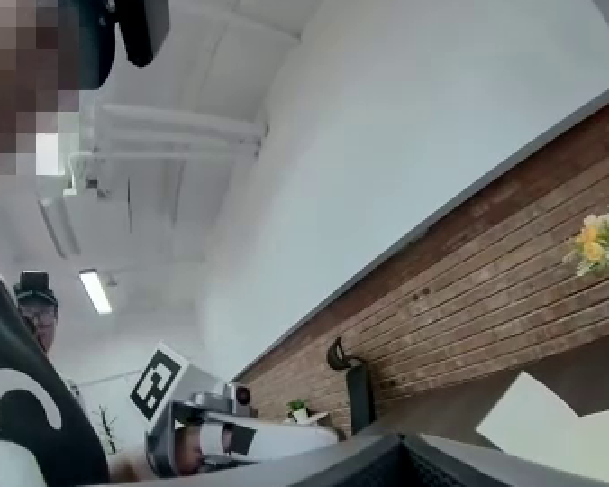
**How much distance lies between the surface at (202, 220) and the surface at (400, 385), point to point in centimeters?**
Roughly 276.5 cm

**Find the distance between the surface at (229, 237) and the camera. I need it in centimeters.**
Roughly 284.0 cm

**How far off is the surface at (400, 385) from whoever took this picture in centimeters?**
Roughly 118.5 cm

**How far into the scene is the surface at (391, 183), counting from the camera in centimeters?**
Roughly 106.5 cm

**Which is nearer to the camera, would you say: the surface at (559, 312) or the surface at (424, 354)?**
The surface at (559, 312)

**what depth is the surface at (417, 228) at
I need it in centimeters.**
Roughly 97.4 cm

